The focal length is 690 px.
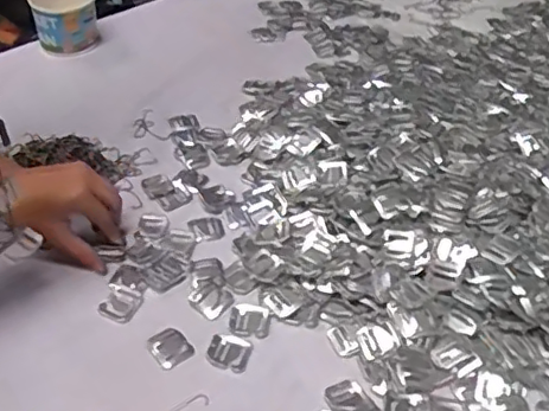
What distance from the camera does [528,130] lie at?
2.374 ft

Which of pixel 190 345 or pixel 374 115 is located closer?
pixel 190 345

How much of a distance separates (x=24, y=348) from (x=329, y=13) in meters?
0.706

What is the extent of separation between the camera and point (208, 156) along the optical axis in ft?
2.573

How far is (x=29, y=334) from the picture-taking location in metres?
0.592

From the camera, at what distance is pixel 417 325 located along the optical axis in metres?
0.594

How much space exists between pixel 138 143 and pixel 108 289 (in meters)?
0.223

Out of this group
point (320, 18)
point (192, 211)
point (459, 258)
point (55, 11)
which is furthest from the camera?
point (320, 18)

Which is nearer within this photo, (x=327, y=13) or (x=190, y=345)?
(x=190, y=345)

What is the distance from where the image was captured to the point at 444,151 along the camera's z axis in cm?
70.8

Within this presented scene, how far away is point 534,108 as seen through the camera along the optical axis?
76.5 cm

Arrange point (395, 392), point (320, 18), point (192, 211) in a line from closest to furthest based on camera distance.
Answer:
point (395, 392) → point (192, 211) → point (320, 18)

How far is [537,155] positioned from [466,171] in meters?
0.077

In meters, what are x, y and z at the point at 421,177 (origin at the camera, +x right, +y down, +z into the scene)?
(0.144, -0.028, 0.679)

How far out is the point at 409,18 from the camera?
1.065m

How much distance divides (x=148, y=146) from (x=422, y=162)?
12.35 inches

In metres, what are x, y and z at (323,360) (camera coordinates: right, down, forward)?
(0.041, 0.130, 0.587)

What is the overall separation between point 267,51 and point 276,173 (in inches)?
11.25

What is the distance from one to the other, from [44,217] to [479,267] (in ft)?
1.286

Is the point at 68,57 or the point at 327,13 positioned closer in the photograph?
the point at 68,57

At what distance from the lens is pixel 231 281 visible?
0.645 m

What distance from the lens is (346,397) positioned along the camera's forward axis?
56.0 centimetres

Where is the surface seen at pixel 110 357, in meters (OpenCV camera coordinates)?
(-0.137, 0.127, 0.581)
